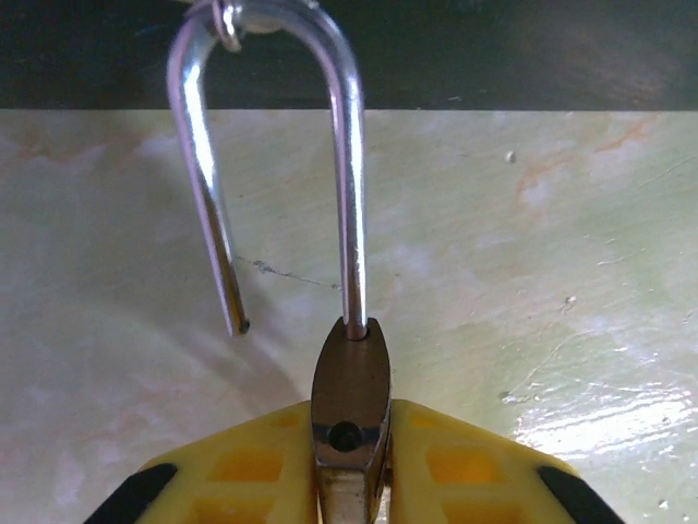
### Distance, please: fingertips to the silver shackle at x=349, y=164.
About 2.1 in

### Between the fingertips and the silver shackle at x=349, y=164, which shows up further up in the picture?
The silver shackle at x=349, y=164

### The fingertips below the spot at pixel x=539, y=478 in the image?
Nope

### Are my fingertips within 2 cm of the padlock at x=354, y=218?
Nope

